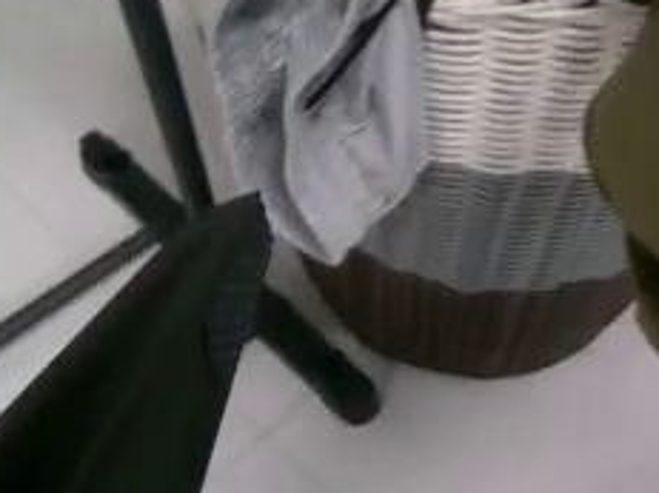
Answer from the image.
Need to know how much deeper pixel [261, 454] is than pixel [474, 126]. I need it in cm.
around 28.6 cm
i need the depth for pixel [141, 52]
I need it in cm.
around 66.3 cm
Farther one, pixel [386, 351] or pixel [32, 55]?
pixel [32, 55]
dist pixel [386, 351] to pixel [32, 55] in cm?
around 53.8 cm
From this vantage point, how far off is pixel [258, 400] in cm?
around 86.6 cm
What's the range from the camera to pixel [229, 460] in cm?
around 84.0 cm
